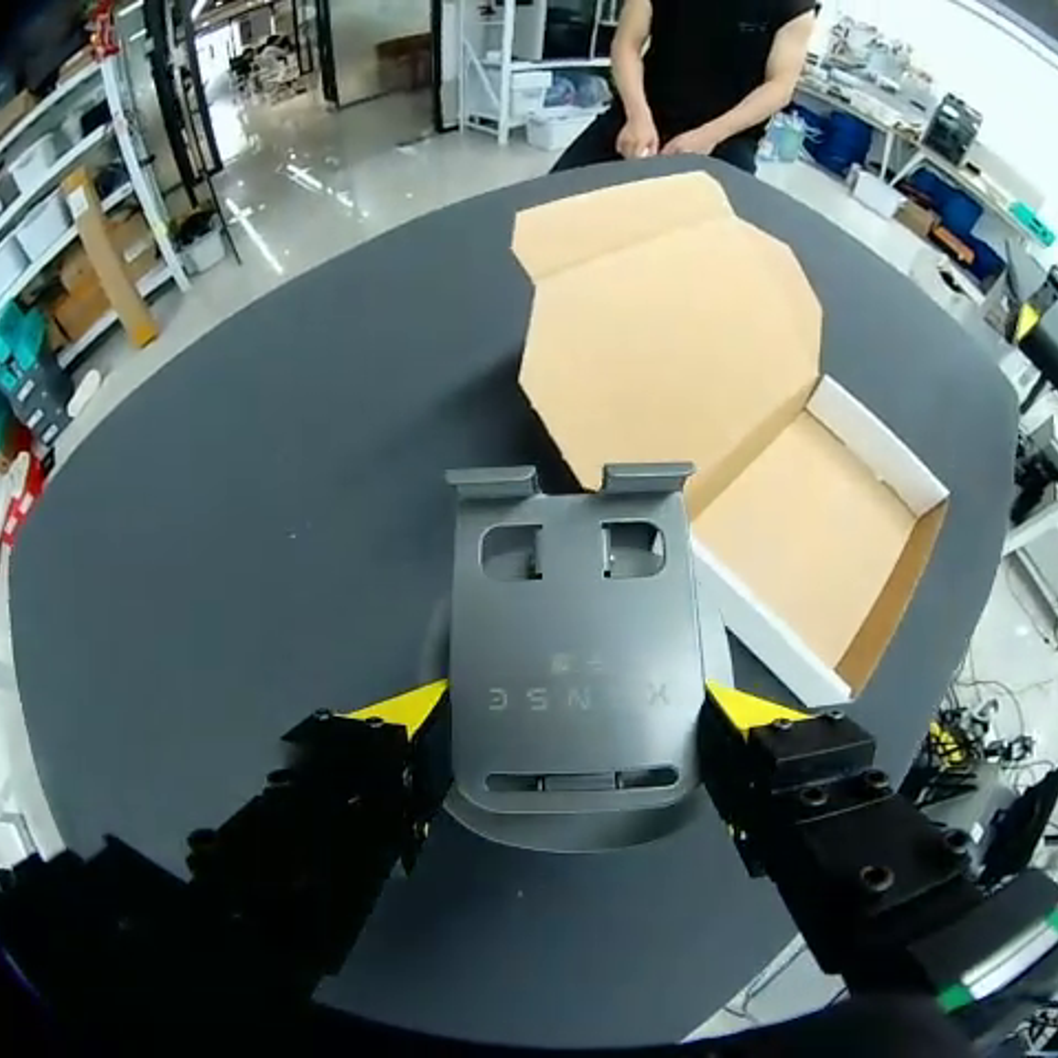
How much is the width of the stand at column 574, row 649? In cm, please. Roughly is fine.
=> Somewhere near 6 cm.
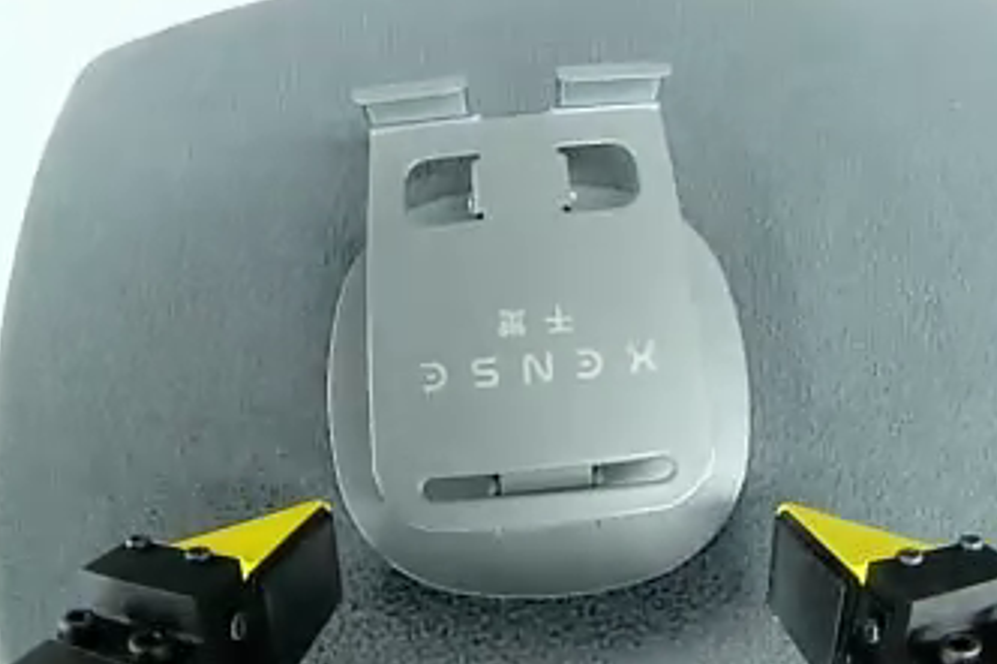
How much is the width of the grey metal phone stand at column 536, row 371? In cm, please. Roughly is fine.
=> Somewhere near 8 cm.
